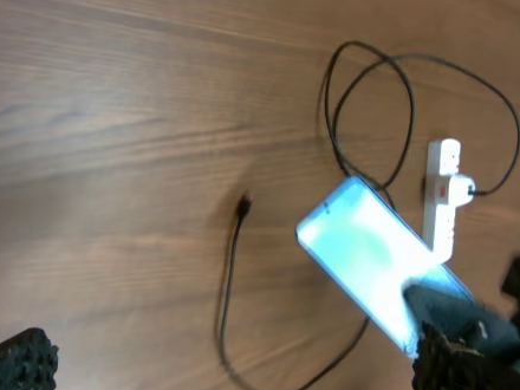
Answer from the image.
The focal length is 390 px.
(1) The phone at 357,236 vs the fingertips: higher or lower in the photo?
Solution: Higher.
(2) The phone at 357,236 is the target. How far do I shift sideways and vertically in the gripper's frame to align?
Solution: Right by 10.1 centimetres / down by 9.1 centimetres.
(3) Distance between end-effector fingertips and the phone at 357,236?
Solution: 25.4 centimetres.
